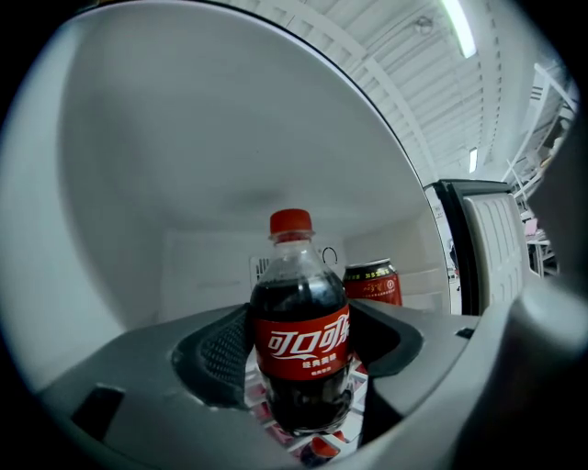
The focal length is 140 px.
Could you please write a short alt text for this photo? A gripper holds a red-capped bottle of dark soda in front of a white compartment with a can inside.
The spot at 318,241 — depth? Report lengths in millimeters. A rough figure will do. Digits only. 279
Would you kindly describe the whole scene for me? A grey gripper is holding a bottle of dark soda with a red label and white Chinese lettering. Behind it is a white, box-like compartment with a red and dark can inside. On the right, an open door or lid with a dark edge can be seen, along with a white ceiling and bright strip lights.
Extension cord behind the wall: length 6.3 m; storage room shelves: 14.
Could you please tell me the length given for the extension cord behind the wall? 6.3 m
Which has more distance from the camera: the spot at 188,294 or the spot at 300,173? spot at 188,294
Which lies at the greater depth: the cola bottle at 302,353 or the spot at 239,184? spot at 239,184
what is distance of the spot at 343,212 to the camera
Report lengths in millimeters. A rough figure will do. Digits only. 176
